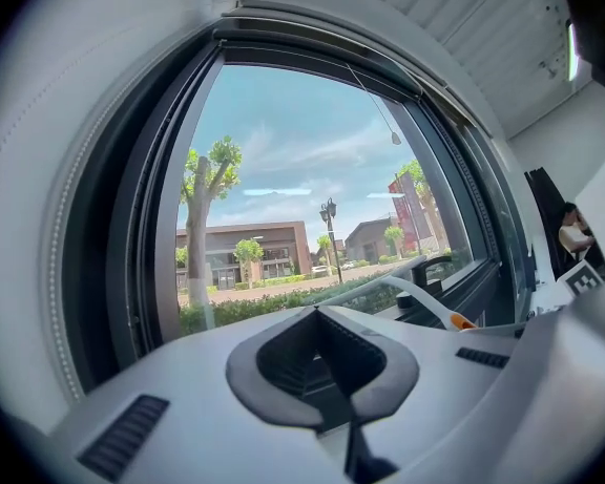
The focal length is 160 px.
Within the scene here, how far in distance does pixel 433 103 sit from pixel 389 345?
2.875 feet

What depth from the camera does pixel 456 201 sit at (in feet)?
1.329

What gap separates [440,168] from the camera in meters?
0.432

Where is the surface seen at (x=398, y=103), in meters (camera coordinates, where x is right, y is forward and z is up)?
(0.432, 0.493, 0.631)

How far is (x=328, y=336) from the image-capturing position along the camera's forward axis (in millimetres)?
89

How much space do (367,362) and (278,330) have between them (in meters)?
0.045

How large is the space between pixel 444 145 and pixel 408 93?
271 mm

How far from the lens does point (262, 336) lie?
0.229 ft

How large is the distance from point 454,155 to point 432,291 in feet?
1.707

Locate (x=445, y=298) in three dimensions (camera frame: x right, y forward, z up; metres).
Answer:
(0.255, 0.216, -0.108)

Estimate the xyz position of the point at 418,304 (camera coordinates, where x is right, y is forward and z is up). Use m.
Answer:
(0.187, 0.214, -0.107)

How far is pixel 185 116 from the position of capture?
17.7 centimetres

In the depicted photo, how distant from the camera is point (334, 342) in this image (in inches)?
3.30

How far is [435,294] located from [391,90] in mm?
730

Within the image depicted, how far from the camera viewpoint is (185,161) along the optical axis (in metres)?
0.205

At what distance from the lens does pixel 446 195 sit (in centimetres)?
42.6

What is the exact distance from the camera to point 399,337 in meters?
0.062

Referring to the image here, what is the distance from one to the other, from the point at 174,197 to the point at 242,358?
0.225 meters
